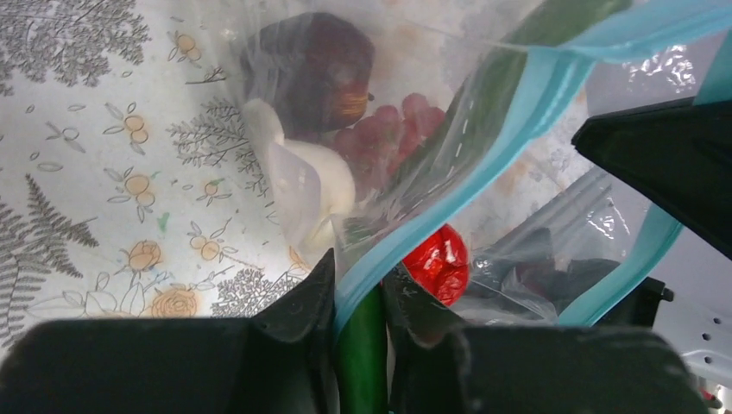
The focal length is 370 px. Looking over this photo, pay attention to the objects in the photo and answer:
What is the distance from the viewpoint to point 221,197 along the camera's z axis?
0.833 feet

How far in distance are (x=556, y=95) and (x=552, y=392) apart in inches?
3.81

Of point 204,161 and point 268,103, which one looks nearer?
point 204,161

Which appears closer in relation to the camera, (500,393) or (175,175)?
(500,393)

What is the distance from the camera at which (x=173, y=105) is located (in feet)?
0.76

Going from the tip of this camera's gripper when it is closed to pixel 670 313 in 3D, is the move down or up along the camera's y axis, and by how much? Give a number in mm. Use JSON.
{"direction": "down", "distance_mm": 70}

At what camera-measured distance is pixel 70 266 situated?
20.8 cm

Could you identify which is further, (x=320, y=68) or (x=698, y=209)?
(x=320, y=68)

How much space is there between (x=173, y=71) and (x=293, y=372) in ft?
0.78

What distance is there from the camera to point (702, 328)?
12.23 inches

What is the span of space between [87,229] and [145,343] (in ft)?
0.75

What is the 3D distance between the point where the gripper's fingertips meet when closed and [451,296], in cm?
9.4

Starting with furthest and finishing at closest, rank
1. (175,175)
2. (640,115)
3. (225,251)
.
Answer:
(225,251) → (175,175) → (640,115)

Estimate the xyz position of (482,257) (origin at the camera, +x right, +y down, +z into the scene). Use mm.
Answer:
(133, 54, 429)

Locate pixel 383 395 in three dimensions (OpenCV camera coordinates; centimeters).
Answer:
(0.4, 4.8, 9.6)

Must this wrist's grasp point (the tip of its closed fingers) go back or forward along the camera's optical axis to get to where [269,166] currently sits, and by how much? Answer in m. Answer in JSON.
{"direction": "forward", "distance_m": 0.120}

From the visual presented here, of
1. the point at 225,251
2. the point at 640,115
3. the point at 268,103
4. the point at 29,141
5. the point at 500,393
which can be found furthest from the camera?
the point at 268,103

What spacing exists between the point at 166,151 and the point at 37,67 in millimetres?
72

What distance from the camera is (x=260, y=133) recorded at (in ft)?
0.88

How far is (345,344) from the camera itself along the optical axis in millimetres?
97

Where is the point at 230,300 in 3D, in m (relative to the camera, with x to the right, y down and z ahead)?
(-0.097, 0.064, 0.262)

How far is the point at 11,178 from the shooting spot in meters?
0.19

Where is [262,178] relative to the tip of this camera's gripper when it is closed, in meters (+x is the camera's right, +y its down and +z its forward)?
(-0.074, -0.043, 0.120)

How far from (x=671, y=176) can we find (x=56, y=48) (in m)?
0.29

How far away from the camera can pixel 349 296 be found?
0.10 metres

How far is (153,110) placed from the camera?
8.90 inches

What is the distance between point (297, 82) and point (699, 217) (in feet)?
0.88
